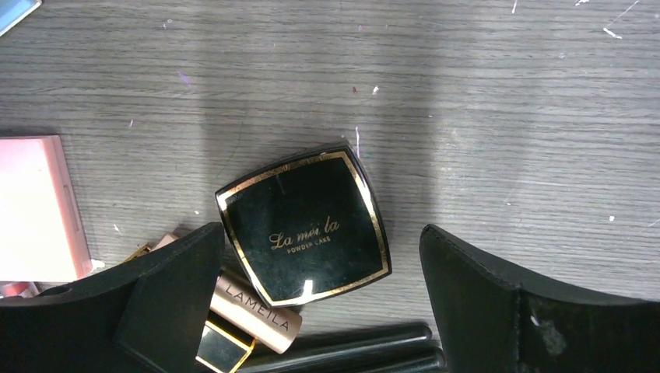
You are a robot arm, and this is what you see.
the gold tube at 252,311 left-right relation to gripper	Left.
gripper lateral delta to the black-handled brushes at 366,345	Right by 0.024 meters.
sideways alignment to the pink square compact at 34,205	Left by 0.136 meters.
distance from camera to the pink square compact at 34,205	0.159 meters.
